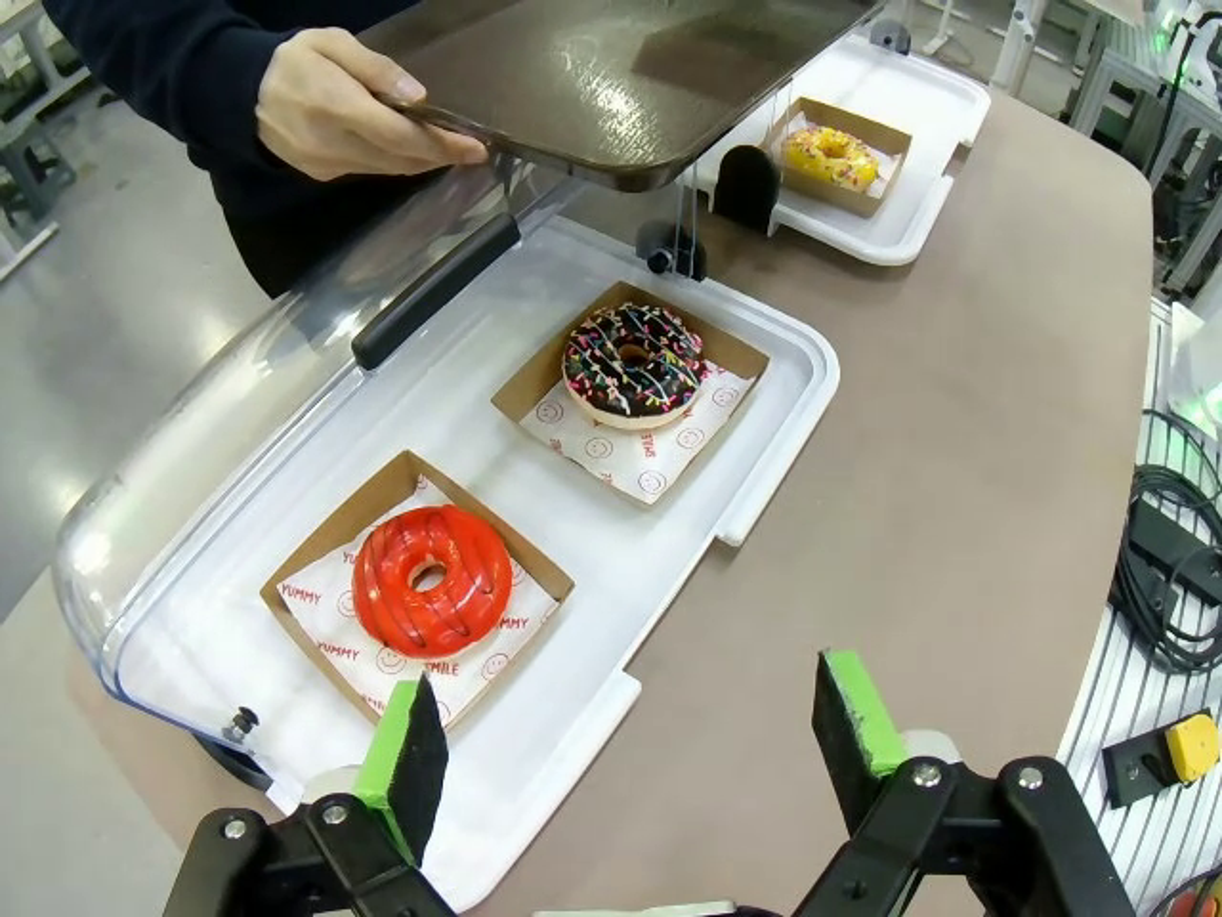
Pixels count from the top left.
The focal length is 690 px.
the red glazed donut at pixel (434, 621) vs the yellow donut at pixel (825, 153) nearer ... red glazed donut
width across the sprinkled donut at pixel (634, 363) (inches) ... 3.6
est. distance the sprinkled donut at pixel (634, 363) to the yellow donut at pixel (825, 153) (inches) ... 13.1
